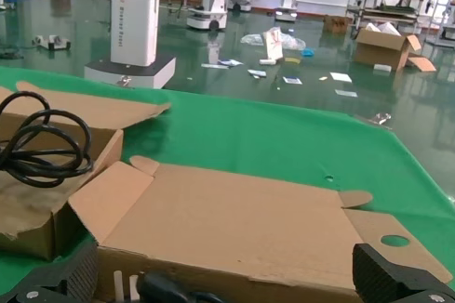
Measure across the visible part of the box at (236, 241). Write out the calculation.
Physical size ≈ 30.4 cm
Endpoints: (85, 224), (441, 265)
Size in pixels = √((441 - 85)² + (265 - 224)²) = 358 px
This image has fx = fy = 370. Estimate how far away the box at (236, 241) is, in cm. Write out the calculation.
Depth = focal length × physical size / size in pixels = 370 × 30.4 / 358 = 31.4 cm
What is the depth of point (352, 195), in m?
0.454
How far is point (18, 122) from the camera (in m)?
0.505
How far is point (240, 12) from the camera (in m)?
7.291
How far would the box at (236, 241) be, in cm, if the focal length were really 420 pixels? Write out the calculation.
Depth = focal length × physical size / size in pixels = 420 × 30.4 / 358 = 35.7 cm
